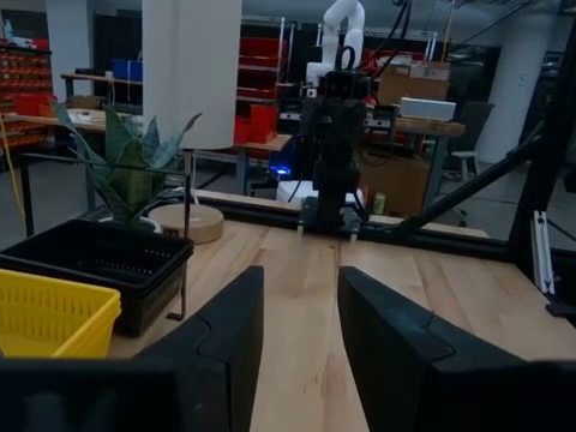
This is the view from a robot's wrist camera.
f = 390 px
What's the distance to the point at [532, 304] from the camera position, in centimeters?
65.1
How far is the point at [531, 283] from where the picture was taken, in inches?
28.6
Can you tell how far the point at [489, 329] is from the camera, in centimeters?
55.6
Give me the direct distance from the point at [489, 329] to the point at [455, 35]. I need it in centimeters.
482.3
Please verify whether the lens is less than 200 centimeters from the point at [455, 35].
No
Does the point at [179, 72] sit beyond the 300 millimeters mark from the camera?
Yes
